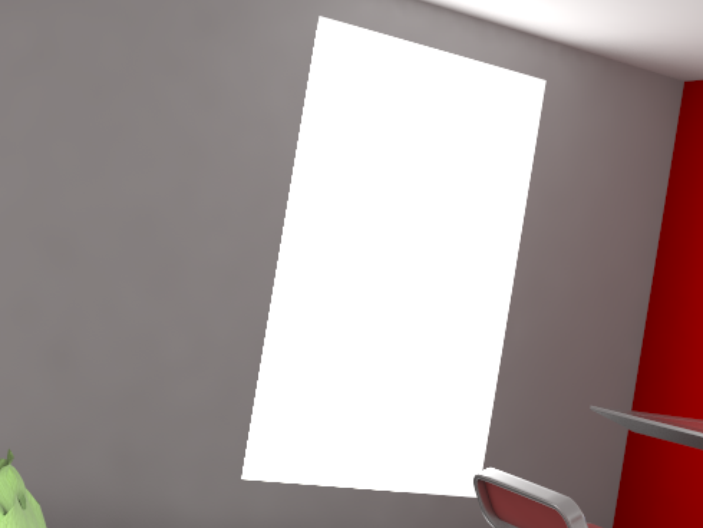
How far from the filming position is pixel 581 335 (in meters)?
6.56

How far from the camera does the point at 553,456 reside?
21.4 feet

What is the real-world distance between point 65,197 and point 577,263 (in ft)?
8.82

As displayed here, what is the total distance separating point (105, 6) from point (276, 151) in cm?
97

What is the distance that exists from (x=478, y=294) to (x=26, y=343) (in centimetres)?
243

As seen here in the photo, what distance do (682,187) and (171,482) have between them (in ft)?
10.1

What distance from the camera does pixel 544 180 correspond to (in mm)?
6378

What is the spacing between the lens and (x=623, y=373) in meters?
6.71

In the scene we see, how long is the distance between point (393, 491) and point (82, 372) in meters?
1.66

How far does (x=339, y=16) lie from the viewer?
575cm

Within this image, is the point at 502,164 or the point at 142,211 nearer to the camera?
the point at 142,211

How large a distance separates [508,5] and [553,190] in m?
1.07

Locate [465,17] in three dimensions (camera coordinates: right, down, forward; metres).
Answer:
(0.55, -1.18, 6.09)

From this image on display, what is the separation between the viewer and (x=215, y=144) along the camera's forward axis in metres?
5.50

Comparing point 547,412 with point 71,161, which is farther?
point 547,412

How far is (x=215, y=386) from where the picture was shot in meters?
5.57

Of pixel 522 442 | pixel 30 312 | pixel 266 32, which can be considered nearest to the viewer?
pixel 30 312

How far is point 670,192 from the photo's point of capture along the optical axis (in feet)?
22.1

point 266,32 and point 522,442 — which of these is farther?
point 522,442

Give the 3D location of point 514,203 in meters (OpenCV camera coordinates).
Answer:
(0.82, -0.31, 6.42)

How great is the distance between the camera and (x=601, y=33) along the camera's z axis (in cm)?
602

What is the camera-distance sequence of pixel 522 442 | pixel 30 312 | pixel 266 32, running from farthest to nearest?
1. pixel 522 442
2. pixel 266 32
3. pixel 30 312

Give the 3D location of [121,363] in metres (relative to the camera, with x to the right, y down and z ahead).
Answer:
(-0.97, 0.42, 5.35)
